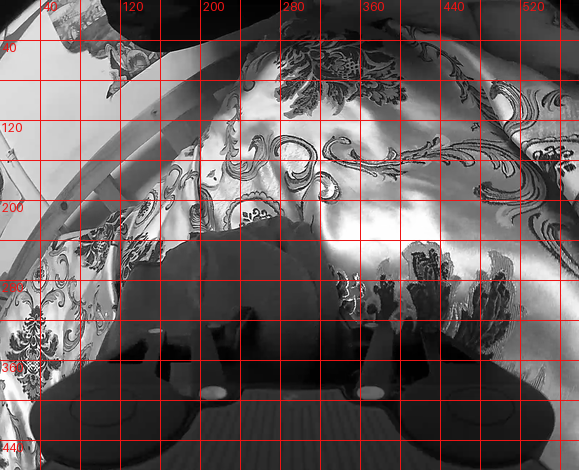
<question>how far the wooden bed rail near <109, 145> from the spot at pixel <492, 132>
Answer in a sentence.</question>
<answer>The estimated distance from the spot at pixel <492, 132> to the wooden bed rail near <109, 145> is 56.0 centimeters.</answer>
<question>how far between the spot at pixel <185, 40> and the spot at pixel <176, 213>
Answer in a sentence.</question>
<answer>The real-world distance between the spot at pixel <185, 40> and the spot at pixel <176, 213> is approximately 20.9 centimeters.</answer>
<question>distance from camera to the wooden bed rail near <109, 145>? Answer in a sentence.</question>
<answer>The distance from the camera to the wooden bed rail near <109, 145> is 38.8 centimeters.</answer>
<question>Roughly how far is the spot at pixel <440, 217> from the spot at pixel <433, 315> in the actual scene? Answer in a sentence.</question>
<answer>distance from the spot at pixel <440, 217> to the spot at pixel <433, 315> is roughly 5.1 centimeters</answer>
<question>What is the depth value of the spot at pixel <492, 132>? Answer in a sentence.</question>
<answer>From the lens, the spot at pixel <492, 132> is about 14.2 centimeters away.</answer>
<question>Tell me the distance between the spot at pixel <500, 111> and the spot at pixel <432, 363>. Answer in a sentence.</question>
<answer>The spot at pixel <500, 111> and the spot at pixel <432, 363> sit about 18.1 centimeters from each other.</answer>
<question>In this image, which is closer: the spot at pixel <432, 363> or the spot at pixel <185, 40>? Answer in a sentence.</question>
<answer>Of the spot at pixel <432, 363> and the spot at pixel <185, 40>, the one in front from the camera's view is the spot at pixel <432, 363>.</answer>
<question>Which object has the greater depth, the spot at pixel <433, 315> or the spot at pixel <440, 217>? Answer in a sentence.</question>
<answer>Measured from the camera, the farther of the spot at pixel <433, 315> and the spot at pixel <440, 217> is the spot at pixel <440, 217>.</answer>
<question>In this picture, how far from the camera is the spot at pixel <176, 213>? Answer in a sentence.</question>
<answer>The spot at pixel <176, 213> is at a depth of 29.7 centimeters.</answer>
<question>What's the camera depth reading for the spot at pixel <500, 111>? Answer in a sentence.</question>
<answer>In this image, the depth of the spot at pixel <500, 111> is roughly 12.7 centimeters.</answer>
